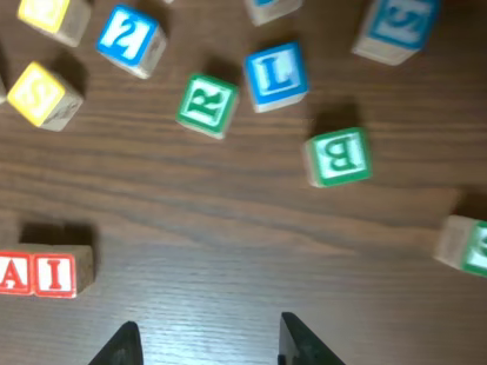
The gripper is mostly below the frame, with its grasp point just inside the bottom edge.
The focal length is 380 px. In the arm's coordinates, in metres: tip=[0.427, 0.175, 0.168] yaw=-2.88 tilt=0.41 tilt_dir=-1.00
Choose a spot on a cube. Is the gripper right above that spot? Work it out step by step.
Cube: at (481, 247)
Where the gripper would land: (233, 250)
Error right in the image ≈ 0.144 m
Error up in the image ≈ 0.008 m
Image right, in the arm's axes = (cos(yaw), sin(yaw)) = (cos(-2.88), sin(-2.88)) = (-0.966, -0.259)
Image up, in the arm's axes = (-sin(yaw), cos(yaw)) = (0.259, -0.966)
Move = error right × image right + error up × image up = 0.144 × (-0.966, -0.259) + 0.008 × (0.259, -0.966) = (-0.137, -0.045) m
Goal = tip + move = (0.427, 0.175) + (-0.137, -0.045) = (0.290, 0.130) m
Length of the move = √((-0.137)² + (-0.045)²) = 0.144 m
Lined up (within 0.02 m)? 0.144 ≥ 0.02, so no
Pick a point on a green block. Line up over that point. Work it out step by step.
Green block: at (209, 99)
Where the gripper would land: (233, 250)
Error right in the image ≈ -0.013 m
Error up in the image ≈ 0.096 m
Image right, in the arm's axes = (cos(yaw), sin(yaw)) = (cos(-2.88), sin(-2.88)) = (-0.966, -0.259)
Image up, in the arm's axes = (-sin(yaw), cos(yaw)) = (0.259, -0.966)
Move = error right × image right + error up × image up = -0.013 × (-0.966, -0.259) + 0.096 × (0.259, -0.966) = (0.037, -0.089) m
Goal = tip + move = (0.427, 0.175) + (0.037, -0.089) = (0.464, 0.086) m
Length of the move = √(0.037² + (-0.089)²) = 0.096 m
Lined up already (within 0.02 m)? 0.096 ≥ 0.02, so no
